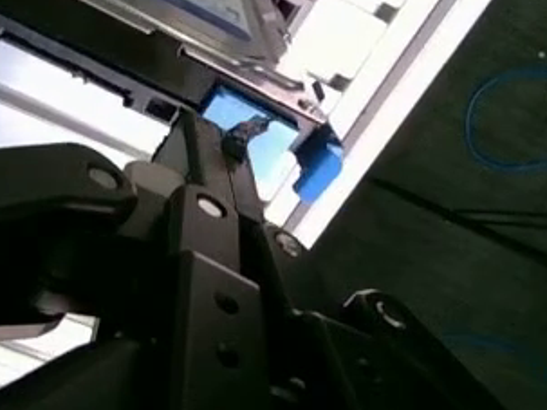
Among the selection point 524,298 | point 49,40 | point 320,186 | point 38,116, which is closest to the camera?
point 49,40

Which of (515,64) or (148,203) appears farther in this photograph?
(515,64)

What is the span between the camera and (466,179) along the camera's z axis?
1.418 meters

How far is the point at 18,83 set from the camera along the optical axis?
0.342m

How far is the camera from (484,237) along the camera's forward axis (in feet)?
4.858

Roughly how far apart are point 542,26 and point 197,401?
1.322m

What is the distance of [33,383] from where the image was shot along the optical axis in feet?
0.242

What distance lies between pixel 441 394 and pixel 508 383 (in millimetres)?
1711

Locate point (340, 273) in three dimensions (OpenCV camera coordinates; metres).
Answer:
(0.130, 0.139, 1.495)

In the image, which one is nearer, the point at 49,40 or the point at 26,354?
the point at 49,40

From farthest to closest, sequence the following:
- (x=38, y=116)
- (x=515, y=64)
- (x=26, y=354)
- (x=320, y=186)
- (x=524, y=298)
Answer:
(x=524, y=298), (x=515, y=64), (x=26, y=354), (x=38, y=116), (x=320, y=186)

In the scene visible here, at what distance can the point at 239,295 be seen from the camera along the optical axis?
98 mm

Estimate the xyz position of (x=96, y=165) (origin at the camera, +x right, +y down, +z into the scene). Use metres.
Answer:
(-0.029, -0.007, 0.116)

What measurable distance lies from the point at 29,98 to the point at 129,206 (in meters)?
0.256

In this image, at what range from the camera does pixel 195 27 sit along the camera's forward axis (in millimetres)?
202

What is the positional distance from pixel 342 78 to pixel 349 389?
0.291 metres

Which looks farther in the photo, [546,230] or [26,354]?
[546,230]

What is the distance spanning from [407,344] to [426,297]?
146.9 cm

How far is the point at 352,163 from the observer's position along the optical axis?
39.0cm

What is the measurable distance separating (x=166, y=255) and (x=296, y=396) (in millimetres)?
27

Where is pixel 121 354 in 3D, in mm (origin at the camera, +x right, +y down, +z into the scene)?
(-18, 18, 85)

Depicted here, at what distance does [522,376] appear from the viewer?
1.699m

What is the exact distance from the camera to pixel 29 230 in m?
0.099
